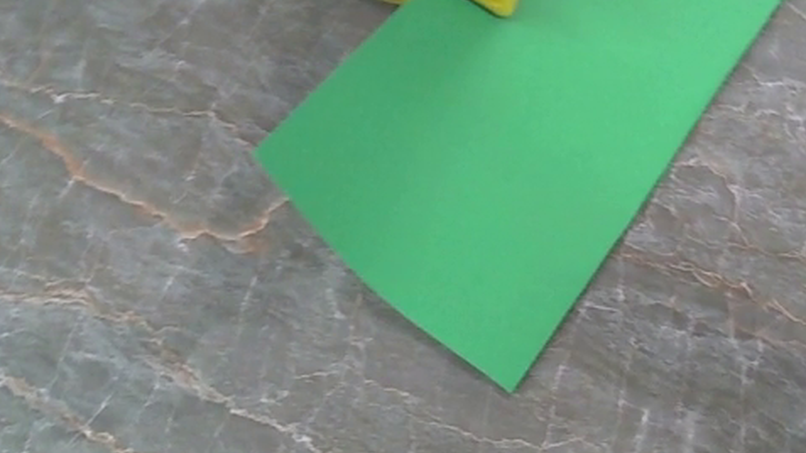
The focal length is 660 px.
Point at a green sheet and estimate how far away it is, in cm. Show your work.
Location: (479, 152)
Edge pixels: (412, 1), (661, 173)
Size in the image = √((661 − 412)² + (173 − 1)²) = 303 px
Physical size ≈ 9.1 cm
Distance from the camera = focal length × physical size ÷ size in the image = 660 × 9.1 ÷ 303 = 19.8 cm
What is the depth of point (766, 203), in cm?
21.0
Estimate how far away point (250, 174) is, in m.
0.206
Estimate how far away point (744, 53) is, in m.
0.229
